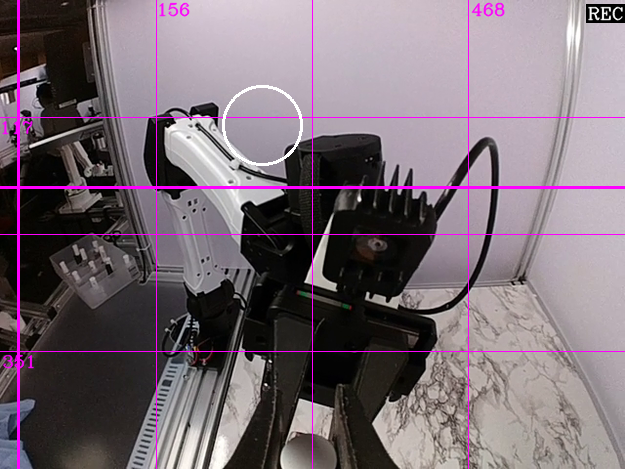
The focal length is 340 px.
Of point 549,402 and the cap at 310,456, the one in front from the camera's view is the cap at 310,456.
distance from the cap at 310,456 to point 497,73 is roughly 751 millimeters
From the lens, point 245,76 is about 613 millimeters away.
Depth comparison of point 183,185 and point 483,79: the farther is point 483,79.
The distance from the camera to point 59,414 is 456 millimeters.
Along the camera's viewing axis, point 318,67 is 598 millimeters out.
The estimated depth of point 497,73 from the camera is 571 millimeters.
